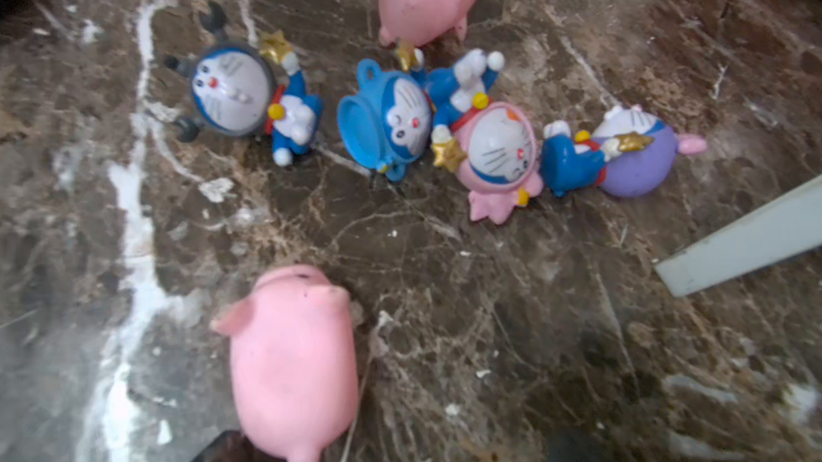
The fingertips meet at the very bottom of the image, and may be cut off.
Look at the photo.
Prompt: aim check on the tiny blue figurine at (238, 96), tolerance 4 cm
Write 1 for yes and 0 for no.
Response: 0

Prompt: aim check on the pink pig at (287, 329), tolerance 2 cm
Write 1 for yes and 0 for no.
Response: 0

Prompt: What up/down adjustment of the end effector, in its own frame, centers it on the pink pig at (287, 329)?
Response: up 2.6 cm

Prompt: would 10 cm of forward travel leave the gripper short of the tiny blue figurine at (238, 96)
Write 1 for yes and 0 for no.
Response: 0

